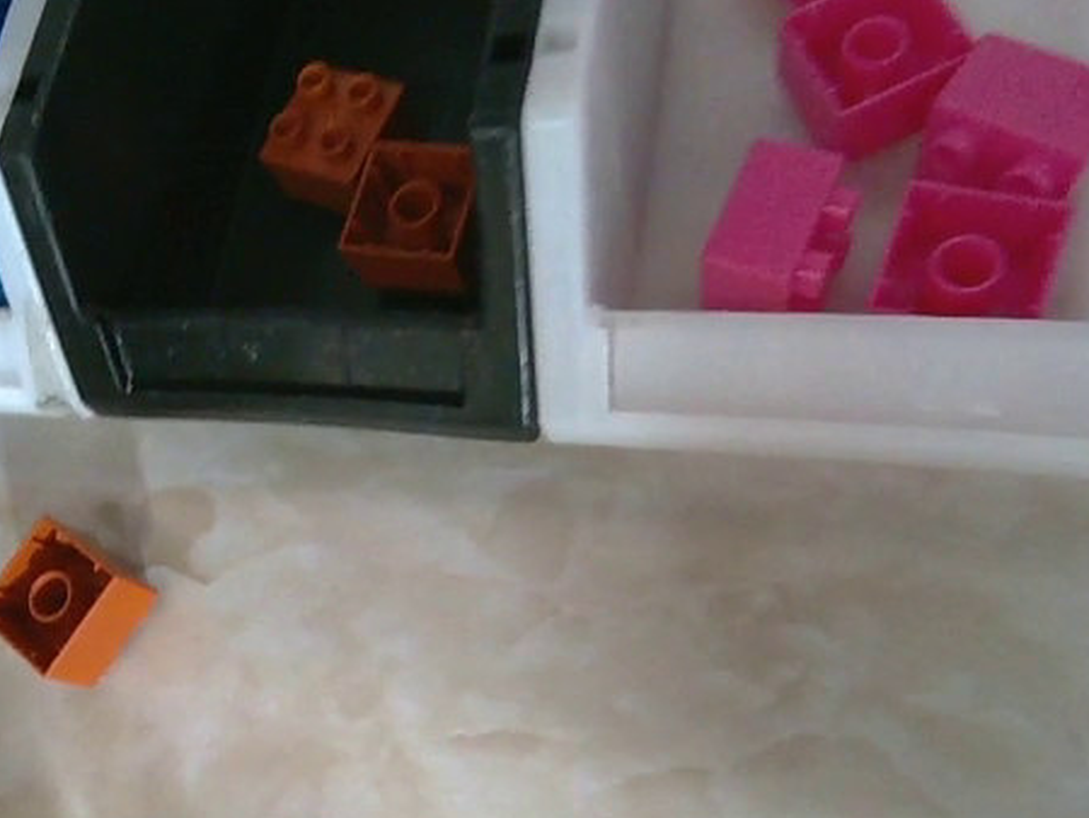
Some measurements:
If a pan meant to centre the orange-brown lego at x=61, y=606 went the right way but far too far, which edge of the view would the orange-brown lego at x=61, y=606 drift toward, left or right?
right
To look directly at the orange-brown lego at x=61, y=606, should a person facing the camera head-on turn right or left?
right
